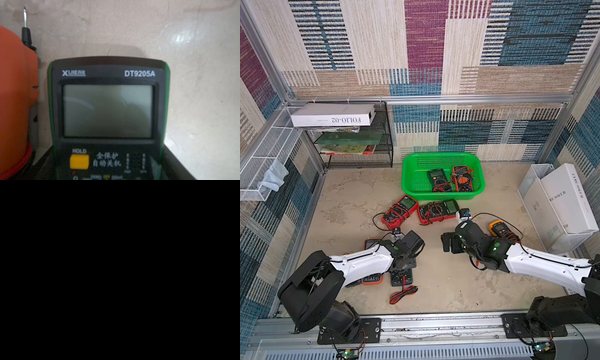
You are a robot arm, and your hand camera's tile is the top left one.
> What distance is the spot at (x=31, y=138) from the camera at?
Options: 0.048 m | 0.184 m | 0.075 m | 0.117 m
0.075 m
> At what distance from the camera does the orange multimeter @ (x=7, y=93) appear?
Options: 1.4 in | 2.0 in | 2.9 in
2.0 in
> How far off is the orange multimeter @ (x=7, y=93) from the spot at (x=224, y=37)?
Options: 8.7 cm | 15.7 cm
15.7 cm
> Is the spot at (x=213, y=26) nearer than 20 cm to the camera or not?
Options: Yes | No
Yes
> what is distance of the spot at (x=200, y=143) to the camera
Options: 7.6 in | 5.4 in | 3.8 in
3.8 in
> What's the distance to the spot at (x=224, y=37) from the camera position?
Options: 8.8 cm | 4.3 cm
8.8 cm
